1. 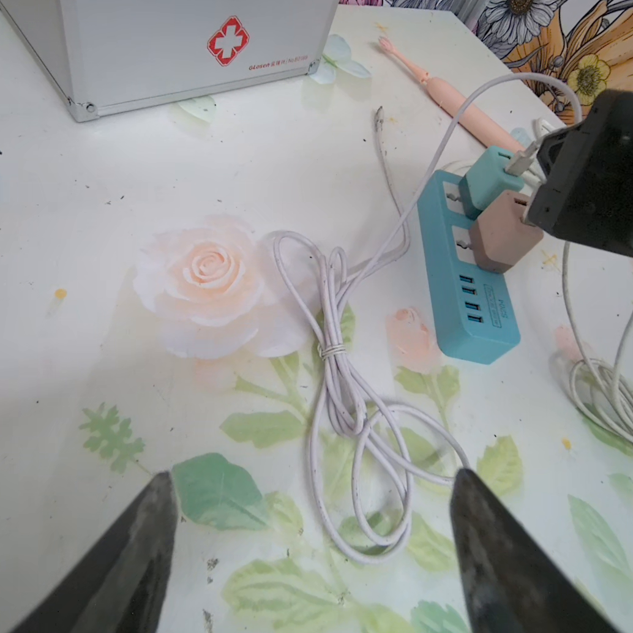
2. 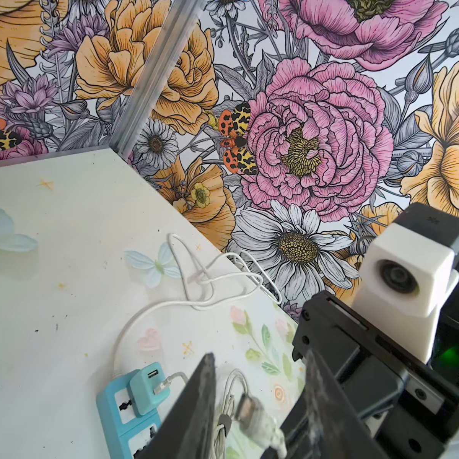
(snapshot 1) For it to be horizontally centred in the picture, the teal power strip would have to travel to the left.
